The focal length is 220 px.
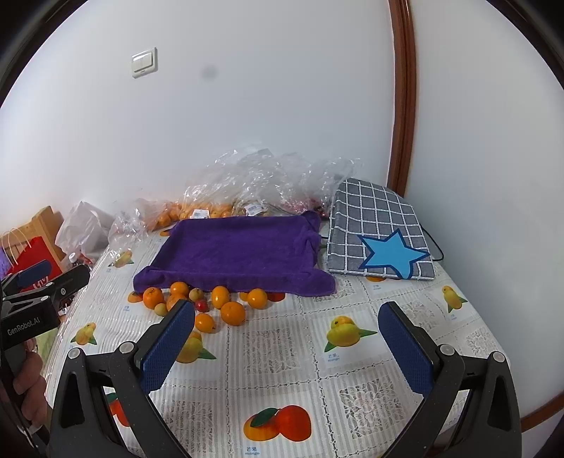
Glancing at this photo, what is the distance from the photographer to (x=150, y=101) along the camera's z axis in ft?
1.540

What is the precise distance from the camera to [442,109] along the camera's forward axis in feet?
1.320

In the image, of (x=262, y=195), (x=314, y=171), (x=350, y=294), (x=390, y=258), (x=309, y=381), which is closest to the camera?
(x=309, y=381)

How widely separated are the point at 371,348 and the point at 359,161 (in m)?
0.495

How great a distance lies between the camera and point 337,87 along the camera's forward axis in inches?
20.77

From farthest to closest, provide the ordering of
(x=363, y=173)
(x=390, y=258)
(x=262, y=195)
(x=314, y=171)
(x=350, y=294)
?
(x=363, y=173)
(x=262, y=195)
(x=314, y=171)
(x=390, y=258)
(x=350, y=294)

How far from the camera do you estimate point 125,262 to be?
0.445 metres

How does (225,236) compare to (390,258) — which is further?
(225,236)

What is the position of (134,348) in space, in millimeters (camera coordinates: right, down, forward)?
(-59, 43, 62)

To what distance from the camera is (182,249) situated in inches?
18.98

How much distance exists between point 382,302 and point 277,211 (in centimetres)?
34.7

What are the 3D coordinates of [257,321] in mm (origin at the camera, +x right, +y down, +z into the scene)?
(-45, 133, 333)

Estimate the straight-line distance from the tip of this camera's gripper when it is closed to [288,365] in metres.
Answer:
0.194

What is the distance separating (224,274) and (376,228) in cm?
36.1

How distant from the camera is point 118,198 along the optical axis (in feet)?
2.029

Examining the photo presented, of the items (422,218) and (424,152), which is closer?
(424,152)

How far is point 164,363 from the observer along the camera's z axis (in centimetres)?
7.0

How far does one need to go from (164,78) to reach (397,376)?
2.871ft

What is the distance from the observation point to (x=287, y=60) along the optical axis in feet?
1.538

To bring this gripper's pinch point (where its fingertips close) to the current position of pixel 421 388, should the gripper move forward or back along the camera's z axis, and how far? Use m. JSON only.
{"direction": "back", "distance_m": 0.072}

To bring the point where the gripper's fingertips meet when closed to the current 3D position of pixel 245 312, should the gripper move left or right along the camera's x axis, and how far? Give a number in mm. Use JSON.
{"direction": "left", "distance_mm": 66}

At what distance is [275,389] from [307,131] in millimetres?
646

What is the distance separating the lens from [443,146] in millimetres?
444

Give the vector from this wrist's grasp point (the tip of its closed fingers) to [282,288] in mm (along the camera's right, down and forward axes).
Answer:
(-6, 49, 247)

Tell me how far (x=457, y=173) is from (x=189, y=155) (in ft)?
2.530

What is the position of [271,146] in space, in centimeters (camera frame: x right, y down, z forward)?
(-4.2, -28.1, 61.8)

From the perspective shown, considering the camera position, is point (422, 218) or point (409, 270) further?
point (422, 218)
